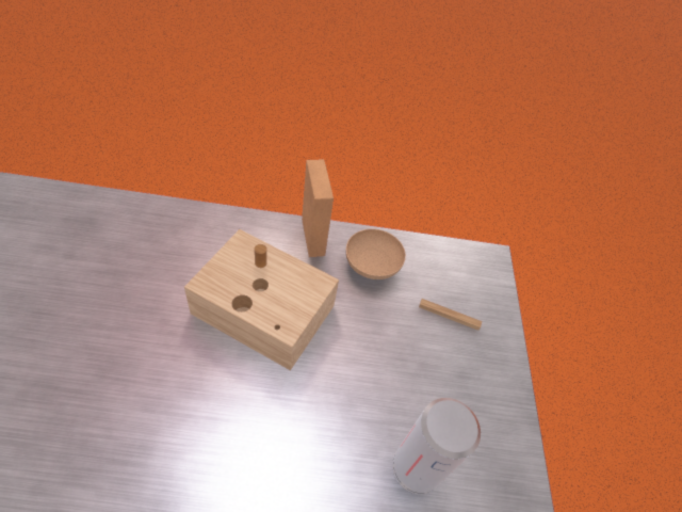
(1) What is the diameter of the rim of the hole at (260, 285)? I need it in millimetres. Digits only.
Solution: 19
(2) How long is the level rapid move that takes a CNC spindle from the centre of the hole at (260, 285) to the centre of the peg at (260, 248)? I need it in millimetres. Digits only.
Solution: 33
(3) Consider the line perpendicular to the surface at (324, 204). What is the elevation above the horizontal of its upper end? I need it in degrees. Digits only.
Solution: 1
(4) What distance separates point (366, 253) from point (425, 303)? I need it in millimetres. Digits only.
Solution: 114
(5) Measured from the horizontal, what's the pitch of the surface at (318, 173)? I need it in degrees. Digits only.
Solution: 0
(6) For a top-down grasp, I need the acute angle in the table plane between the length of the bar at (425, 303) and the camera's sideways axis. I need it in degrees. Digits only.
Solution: 21
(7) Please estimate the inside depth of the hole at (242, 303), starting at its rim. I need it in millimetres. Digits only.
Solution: 27
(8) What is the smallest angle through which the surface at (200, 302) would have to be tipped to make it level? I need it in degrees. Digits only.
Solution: 89
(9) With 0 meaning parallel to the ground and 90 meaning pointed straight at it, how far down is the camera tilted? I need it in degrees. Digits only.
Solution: 51
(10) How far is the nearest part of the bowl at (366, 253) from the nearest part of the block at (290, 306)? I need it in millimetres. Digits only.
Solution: 52
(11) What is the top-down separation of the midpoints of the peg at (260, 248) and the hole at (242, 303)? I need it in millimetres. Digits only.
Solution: 62
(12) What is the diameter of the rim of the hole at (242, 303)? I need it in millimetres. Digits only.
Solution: 24
